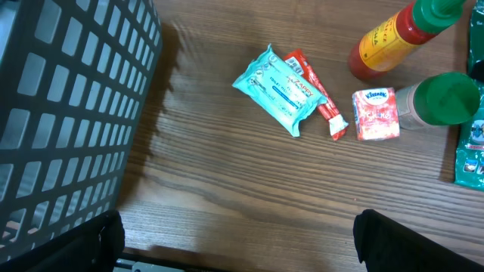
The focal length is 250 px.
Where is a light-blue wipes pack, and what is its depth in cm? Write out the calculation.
Pixel: (269, 82)
Edges: (250, 64), (309, 113)
Apparent size = √((309 − 250)² + (113 − 64)²) = 77 px
Physical size ≈ 11.4 cm
Distance from the camera = focal length × physical size ÷ apparent size = 250 × 11.4 ÷ 77 = 37.0 cm
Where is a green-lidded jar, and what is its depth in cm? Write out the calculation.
Pixel: (439, 102)
Edges: (435, 76), (441, 124)
Apparent size = √((441 − 435)² + (124 − 76)²) = 48 px
Physical size ≈ 6.0 cm
Distance from the camera = focal length × physical size ÷ apparent size = 250 × 6.0 ÷ 48 = 31.2 cm
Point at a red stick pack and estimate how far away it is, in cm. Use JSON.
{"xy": [296, 60], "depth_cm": 38.2}
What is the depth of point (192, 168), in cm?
38.6
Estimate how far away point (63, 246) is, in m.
0.066
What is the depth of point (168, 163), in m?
0.387
